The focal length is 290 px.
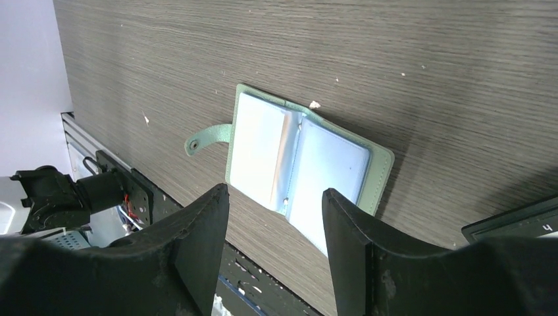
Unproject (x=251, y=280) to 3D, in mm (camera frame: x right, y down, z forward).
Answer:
(-35, 143, 335)

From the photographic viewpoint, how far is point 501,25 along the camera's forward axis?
139mm

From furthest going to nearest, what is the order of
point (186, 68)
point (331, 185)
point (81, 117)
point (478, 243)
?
point (81, 117) → point (186, 68) → point (331, 185) → point (478, 243)

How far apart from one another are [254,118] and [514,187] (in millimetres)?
184

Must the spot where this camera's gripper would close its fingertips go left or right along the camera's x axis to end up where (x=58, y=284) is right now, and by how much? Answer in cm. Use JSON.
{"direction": "left", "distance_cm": 2.8}

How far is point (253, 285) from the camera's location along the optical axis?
333mm

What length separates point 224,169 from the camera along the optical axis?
1.025ft

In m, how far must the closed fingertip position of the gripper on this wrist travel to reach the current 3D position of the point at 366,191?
0.07

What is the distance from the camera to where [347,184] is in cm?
19.0

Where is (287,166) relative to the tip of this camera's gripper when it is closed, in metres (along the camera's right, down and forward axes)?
(0.009, -0.011, 0.090)

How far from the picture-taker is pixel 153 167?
425 mm

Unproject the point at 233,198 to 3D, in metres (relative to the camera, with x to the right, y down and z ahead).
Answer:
(-0.052, 0.043, 0.315)

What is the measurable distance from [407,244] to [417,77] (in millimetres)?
129

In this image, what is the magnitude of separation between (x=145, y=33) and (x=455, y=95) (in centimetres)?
34.1

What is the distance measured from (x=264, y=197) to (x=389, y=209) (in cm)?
11.4

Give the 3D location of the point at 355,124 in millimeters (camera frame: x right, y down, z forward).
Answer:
(53, -24, 201)

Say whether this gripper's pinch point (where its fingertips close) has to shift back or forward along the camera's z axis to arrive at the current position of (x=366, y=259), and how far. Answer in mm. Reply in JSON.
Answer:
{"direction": "back", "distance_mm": 77}

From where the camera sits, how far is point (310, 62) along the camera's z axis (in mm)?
211

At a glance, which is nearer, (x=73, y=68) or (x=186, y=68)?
(x=186, y=68)

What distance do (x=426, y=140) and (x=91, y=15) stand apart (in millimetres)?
499

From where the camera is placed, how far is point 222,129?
28.5 cm

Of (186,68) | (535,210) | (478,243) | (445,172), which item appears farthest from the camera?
(186,68)

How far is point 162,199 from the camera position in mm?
426

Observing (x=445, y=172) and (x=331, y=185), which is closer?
(x=445, y=172)

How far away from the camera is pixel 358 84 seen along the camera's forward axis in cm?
19.2

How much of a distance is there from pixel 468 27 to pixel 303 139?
0.12 metres
